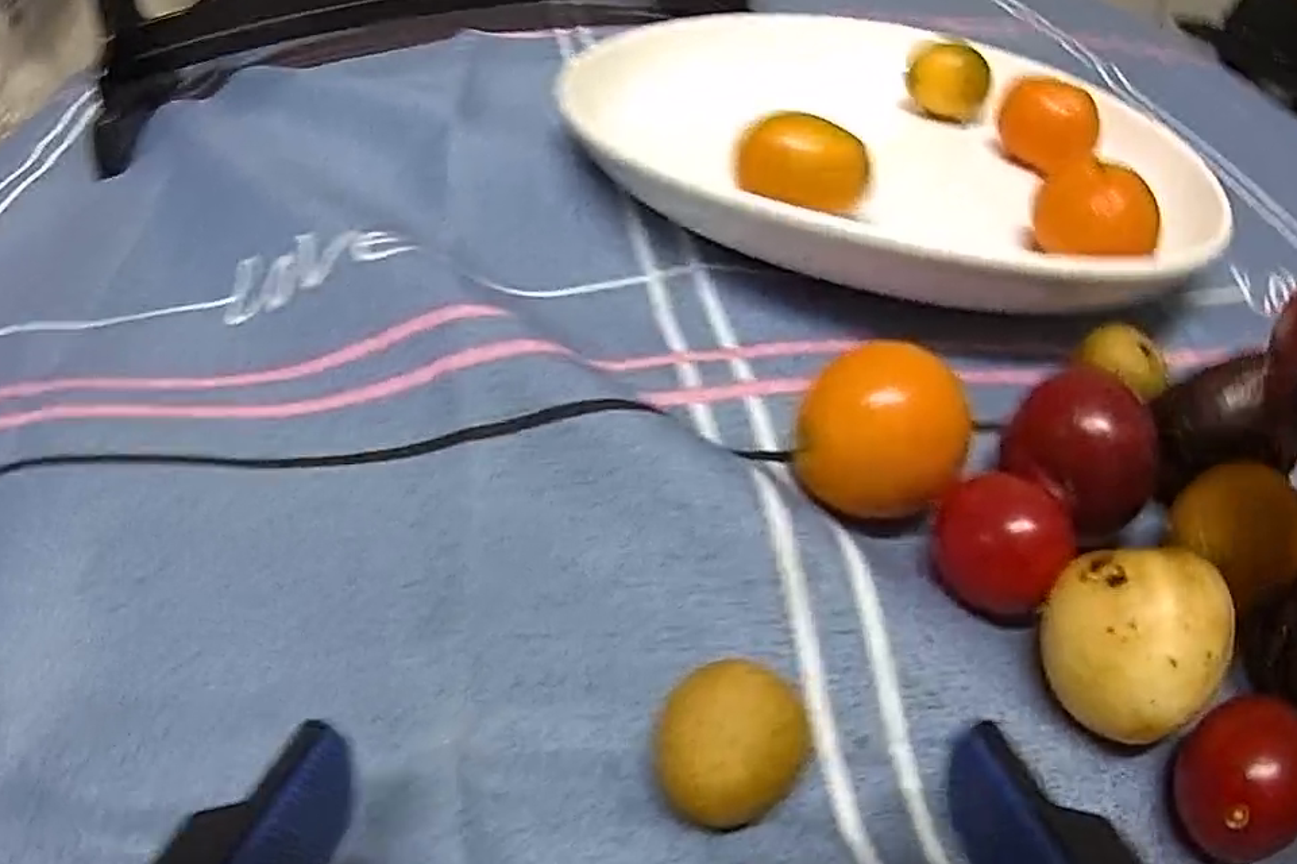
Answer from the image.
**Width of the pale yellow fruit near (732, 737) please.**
0.9 inches

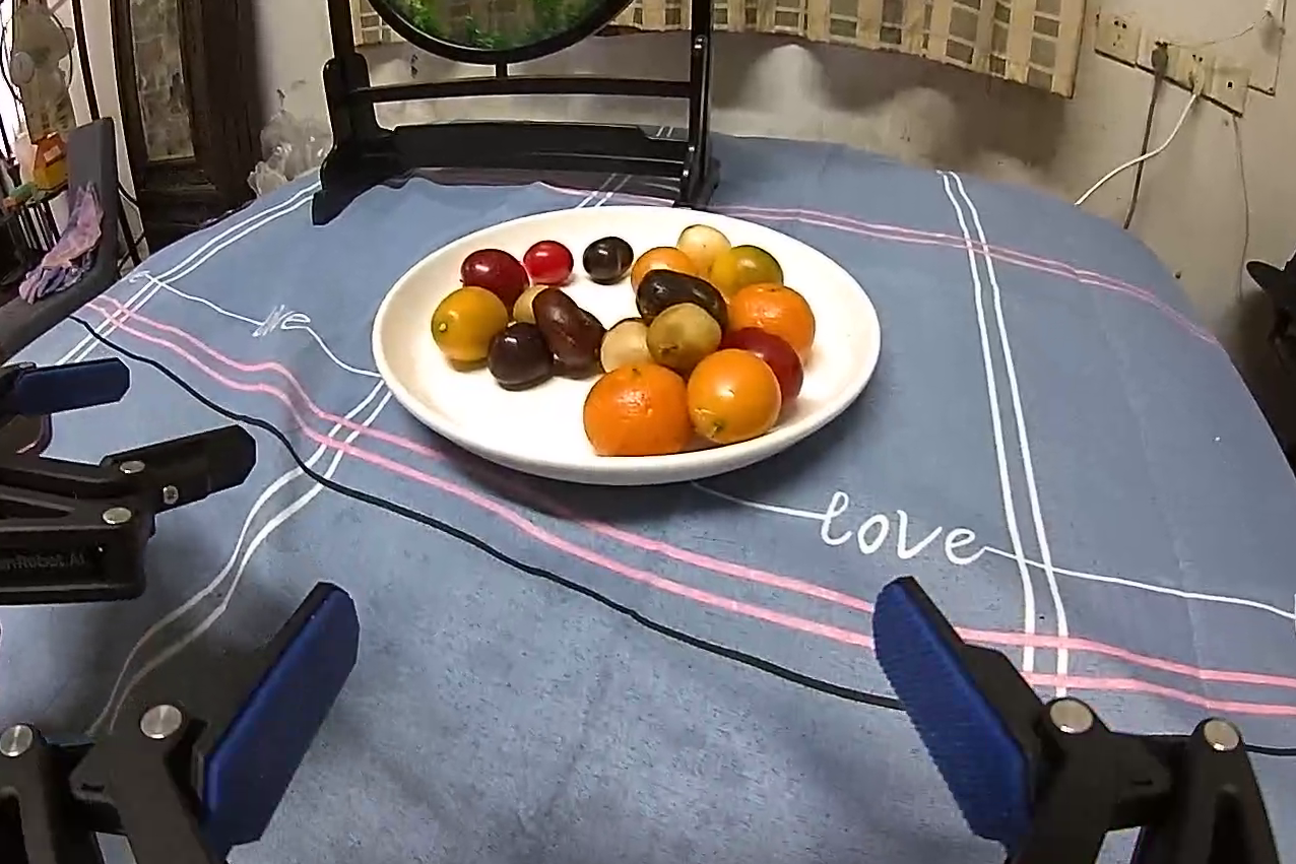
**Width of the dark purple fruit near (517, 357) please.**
1.2 inches

